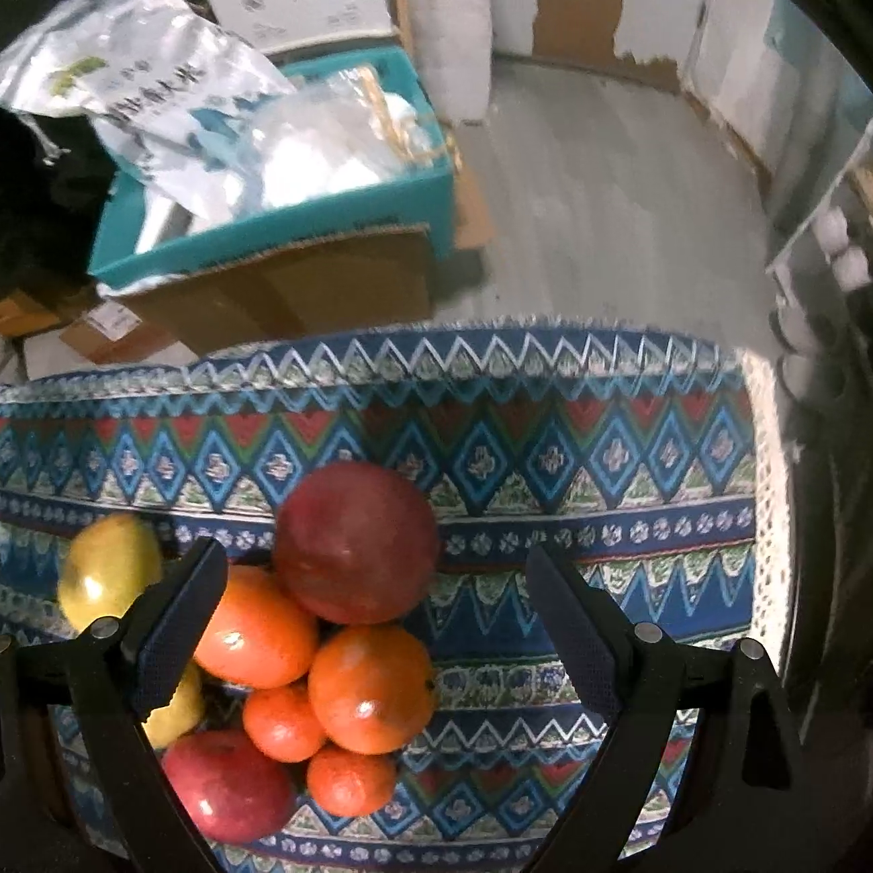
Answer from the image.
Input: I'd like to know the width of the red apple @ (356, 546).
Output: The red apple @ (356, 546): about 2.6 in.
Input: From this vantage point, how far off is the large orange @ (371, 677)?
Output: Estimated at 5.7 in.
